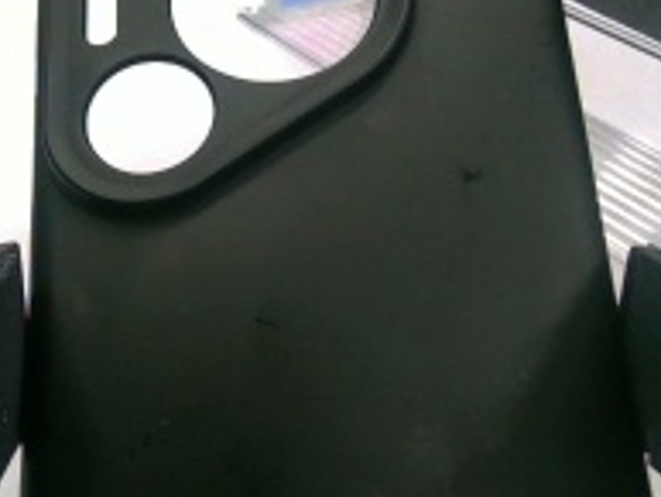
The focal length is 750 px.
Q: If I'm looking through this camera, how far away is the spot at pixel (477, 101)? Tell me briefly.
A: It's 10.3 cm away.
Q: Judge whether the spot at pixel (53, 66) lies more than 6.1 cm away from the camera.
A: yep
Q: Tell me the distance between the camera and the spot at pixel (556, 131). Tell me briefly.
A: It's about 10.3 cm away.
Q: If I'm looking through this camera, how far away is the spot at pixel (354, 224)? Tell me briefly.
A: Estimated at 9.7 cm.
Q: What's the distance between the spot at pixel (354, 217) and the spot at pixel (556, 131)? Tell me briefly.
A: Looks like 2.9 cm.
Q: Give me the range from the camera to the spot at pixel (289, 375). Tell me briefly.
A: It's 9.2 cm away.
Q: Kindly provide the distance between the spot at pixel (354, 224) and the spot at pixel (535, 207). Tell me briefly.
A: About 2.3 cm, straight-line.
